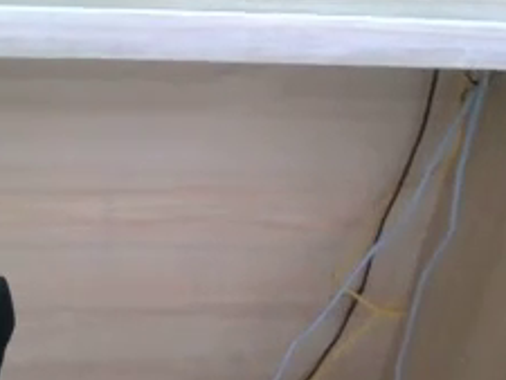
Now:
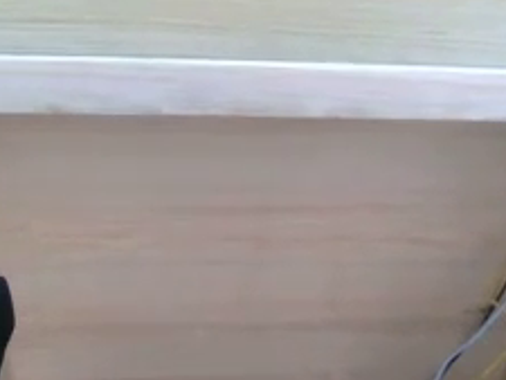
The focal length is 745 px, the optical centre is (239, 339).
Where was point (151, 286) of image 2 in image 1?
[4, 266]
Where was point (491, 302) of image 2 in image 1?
[356, 288]
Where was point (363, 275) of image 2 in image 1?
[216, 258]
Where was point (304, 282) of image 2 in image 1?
[158, 264]
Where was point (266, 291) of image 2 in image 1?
[121, 273]
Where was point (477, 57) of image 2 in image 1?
out of view
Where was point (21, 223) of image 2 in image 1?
out of view
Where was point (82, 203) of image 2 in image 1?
out of view
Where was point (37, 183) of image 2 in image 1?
out of view
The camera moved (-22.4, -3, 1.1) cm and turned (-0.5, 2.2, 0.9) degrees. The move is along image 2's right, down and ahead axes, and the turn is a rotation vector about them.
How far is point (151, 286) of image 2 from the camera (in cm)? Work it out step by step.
Same point in image 1: (4, 266)
Lens distortion: small
Without the rotation = (4, 266) rotated by (0.5, -2.2, -0.9) degrees = (-29, 262)
Disparity in x = -29 - 151 = -180 px
Pixels from centre = -29 - 239 = -268 px
Depth = (focal length * move right - pixels from centre * move ahead) / disparity = (745 * (-22.4) - (-268) * 1.1) / (-180) = (-16688 - (-294.8)) / (-180) = -16393.2 / (-180) = 91.1 cm
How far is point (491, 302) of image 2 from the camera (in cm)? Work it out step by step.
Same point in image 1: (356, 288)
Lens distortion: small
Without the rotation = (356, 288) rotated by (0.5, -2.2, -0.9) degrees = (326, 280)
Disparity in x = 326 - 491 = -165 px
Pixels from centre = 326 - 239 = 87 px
Depth = (focal length * move right - pixels from centre * move ahead) / disparity = (745 * (-22.4) - 87 * 1.1) / (-165) = (-16688 - 95.7) / (-165) = -16783.7 / (-165) = 101.7 cm
